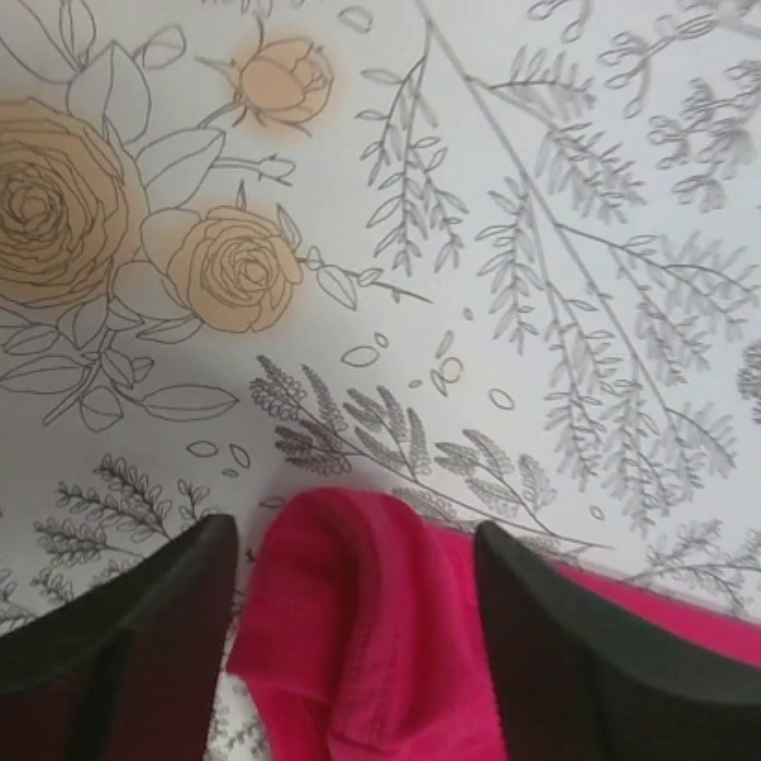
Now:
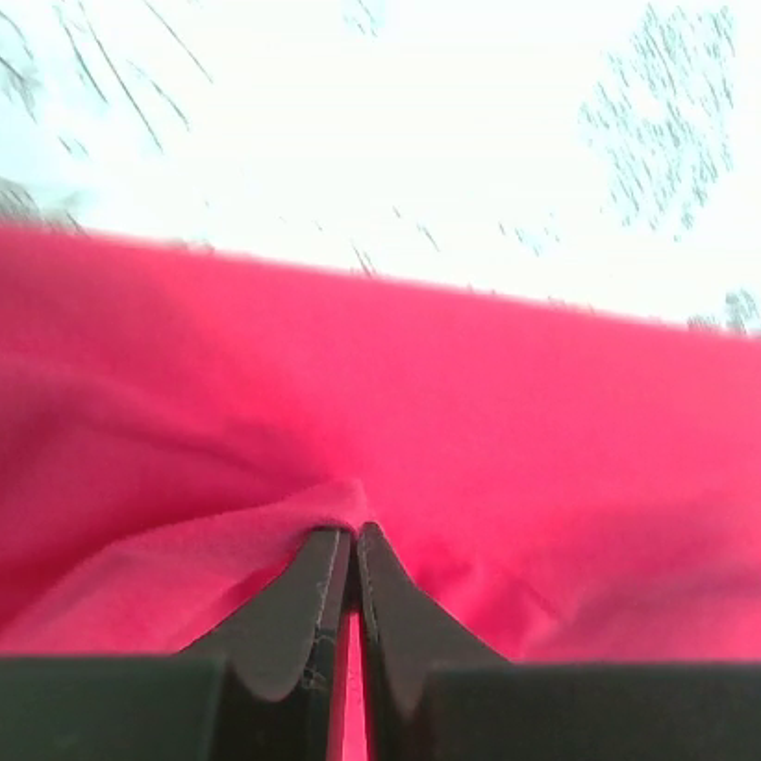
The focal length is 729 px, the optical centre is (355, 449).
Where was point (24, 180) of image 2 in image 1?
[559, 529]
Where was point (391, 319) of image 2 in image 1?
[740, 651]
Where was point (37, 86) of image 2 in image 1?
[592, 471]
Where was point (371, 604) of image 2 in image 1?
on the gripper
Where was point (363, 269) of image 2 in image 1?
[732, 612]
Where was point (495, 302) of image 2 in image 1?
out of view
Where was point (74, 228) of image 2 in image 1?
[575, 564]
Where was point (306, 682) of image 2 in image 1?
on the gripper
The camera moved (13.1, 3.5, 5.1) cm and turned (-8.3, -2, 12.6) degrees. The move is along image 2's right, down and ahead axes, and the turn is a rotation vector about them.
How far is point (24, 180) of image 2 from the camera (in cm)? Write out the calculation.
Match in image 1: (559, 529)
Lens distortion: small
Corrected for the turn = (559, 529) rotated by (8.3, 2, -12.6) degrees = (587, 375)
Shift in x = 587 - 24 = 563 px
Pixels from centre = 587 - 355 = 232 px
Depth = (focal length · move right - pixels from centre · move ahead) / shift = (729 · 13.1 - 232 · 5.1) / 563 = (9549.9 - 1183.2) / 563 = 8366.7 / 563 = 14.9 cm
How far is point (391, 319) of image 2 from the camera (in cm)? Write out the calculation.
Match in image 1: (740, 651)
Lens distortion: small
Corrected for the turn = (740, 651) rotated by (8.3, 2, -12.6) degrees = (788, 454)
Shift in x = 788 - 391 = 397 px
Pixels from centre = 788 - 355 = 433 px
Depth = (focal length · move right - pixels from centre · move ahead) / shift = (729 · 13.1 - 433 · 5.1) / 397 = (9549.9 - 2208.3) / 397 = 7341.6 / 397 = 18.5 cm
